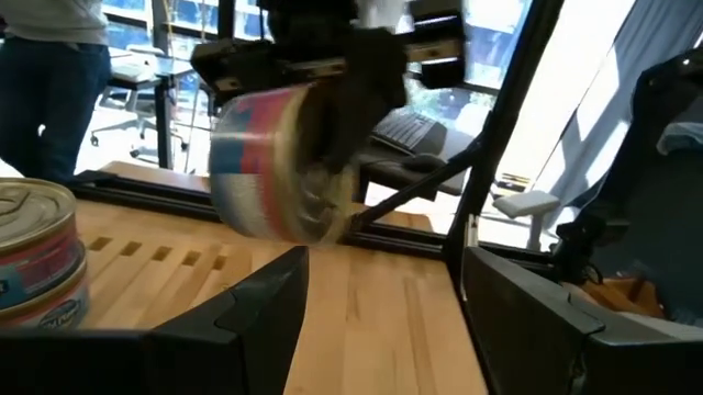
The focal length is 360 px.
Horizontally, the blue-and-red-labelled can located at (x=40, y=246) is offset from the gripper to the left.
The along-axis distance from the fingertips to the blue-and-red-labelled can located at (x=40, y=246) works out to 8 cm.
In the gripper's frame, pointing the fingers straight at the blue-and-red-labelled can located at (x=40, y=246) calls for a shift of 19 cm to the left and 4 cm down.
